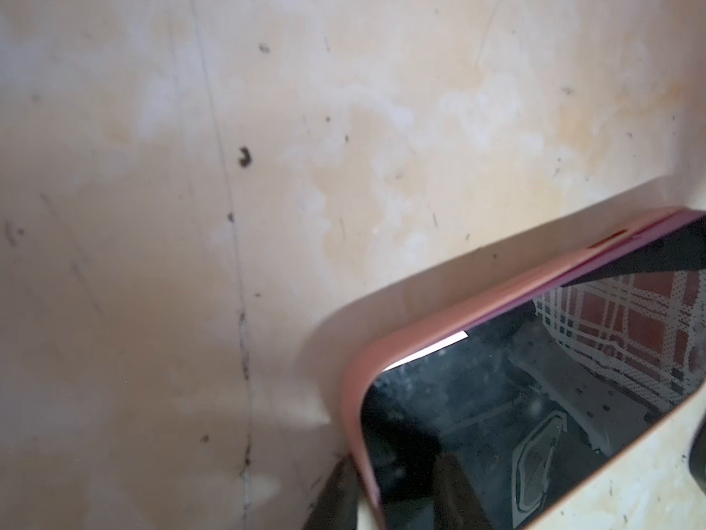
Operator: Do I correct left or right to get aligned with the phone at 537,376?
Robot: right
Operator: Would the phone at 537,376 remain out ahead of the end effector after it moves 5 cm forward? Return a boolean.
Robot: false
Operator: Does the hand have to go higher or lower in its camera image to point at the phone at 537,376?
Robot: up
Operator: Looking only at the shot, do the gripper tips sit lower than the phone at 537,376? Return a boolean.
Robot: true
